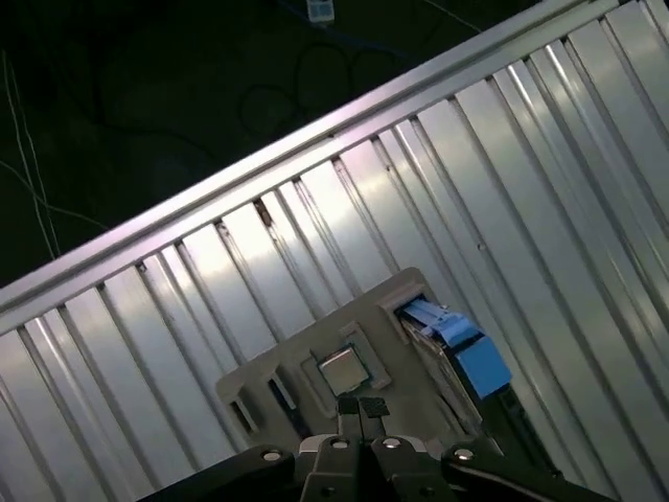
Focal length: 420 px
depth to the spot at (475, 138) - 14.8 in
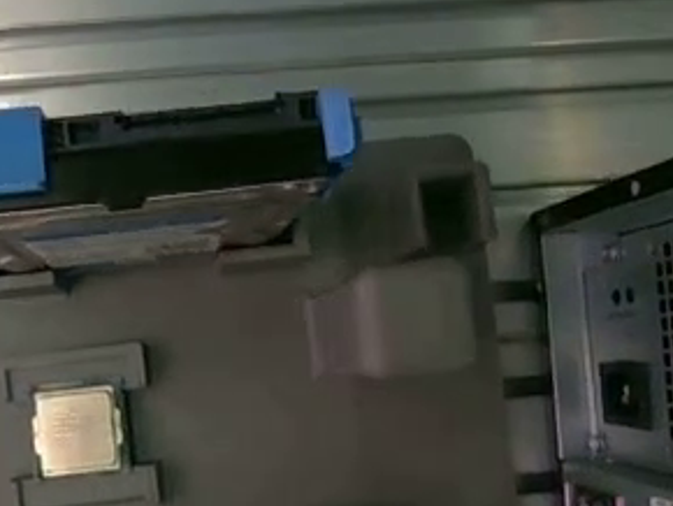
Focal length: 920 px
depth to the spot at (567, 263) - 15.3 in
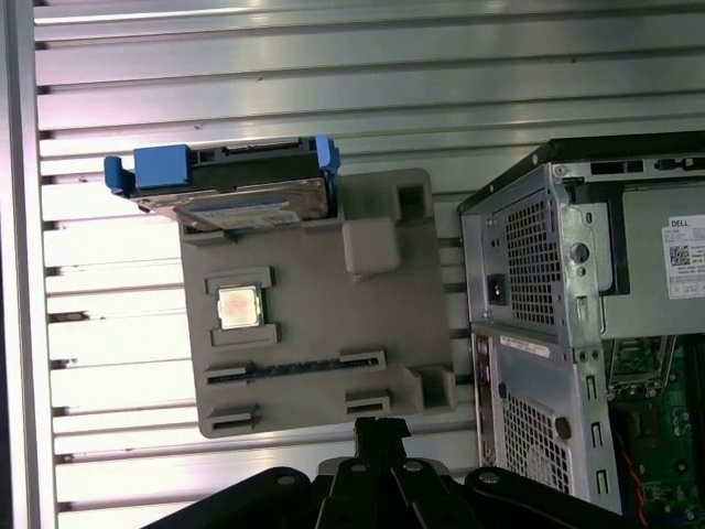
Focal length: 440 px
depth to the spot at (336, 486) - 3.9 in
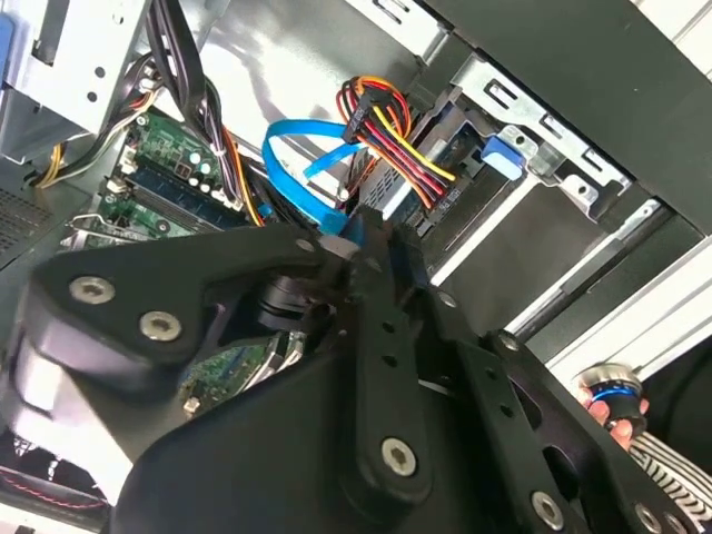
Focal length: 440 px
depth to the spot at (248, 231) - 4.3 in
